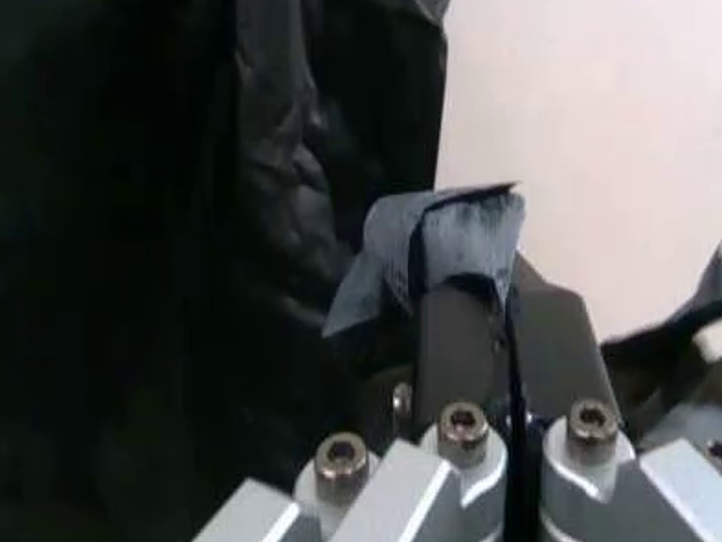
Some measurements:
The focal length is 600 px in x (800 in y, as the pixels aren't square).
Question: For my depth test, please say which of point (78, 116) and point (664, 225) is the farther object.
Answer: point (664, 225)

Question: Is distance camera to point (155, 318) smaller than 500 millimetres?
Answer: yes

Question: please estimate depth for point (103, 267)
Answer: roughly 324 millimetres

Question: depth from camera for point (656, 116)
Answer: roughly 616 millimetres

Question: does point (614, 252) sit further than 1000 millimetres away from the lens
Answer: no

